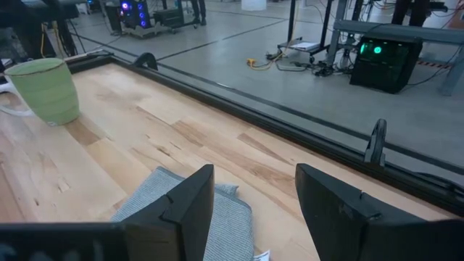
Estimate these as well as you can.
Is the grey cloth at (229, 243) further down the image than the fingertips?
yes

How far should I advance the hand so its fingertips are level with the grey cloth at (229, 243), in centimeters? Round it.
8

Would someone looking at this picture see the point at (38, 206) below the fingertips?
yes

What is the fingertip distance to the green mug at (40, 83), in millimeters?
439

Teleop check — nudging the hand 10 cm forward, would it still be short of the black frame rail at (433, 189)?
yes

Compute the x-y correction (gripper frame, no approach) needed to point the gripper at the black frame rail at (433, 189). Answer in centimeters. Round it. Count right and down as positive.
(22, 10)

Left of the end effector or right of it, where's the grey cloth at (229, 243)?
left

